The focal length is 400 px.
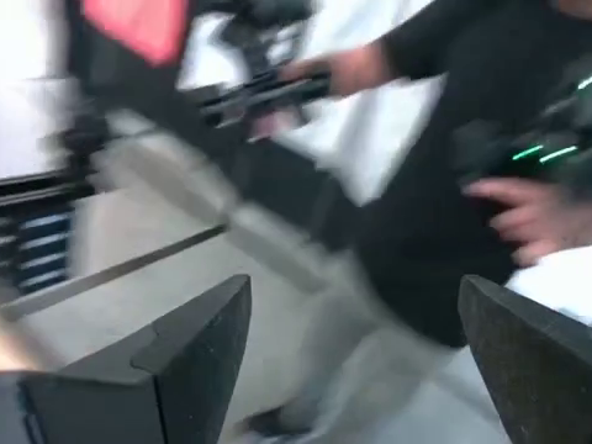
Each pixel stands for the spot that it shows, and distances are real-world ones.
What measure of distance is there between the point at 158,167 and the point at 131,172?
21.2 centimetres

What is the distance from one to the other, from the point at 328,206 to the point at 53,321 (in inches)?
51.24

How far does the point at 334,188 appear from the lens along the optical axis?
203.6 cm

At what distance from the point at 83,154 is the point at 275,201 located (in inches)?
65.19

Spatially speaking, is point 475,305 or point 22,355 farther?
point 22,355

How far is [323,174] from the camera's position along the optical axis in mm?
2062

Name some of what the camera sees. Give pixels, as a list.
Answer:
- person [470, 185]

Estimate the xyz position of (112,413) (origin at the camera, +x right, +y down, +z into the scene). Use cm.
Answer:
(-2.2, 2.3, 4.9)

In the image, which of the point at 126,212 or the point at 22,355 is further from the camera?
the point at 126,212

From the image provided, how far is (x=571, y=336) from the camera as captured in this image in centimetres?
6.7

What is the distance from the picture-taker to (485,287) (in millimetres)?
92

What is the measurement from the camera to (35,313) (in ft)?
5.225

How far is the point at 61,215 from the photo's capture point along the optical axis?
733mm

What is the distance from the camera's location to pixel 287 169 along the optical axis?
223.3 centimetres

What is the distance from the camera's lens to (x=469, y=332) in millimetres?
98

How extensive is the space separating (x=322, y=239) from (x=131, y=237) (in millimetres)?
1002

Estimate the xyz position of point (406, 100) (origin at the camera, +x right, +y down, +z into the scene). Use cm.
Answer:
(46.2, -50.7, 164.0)

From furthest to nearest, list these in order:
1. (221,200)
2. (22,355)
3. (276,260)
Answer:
(221,200) → (276,260) → (22,355)
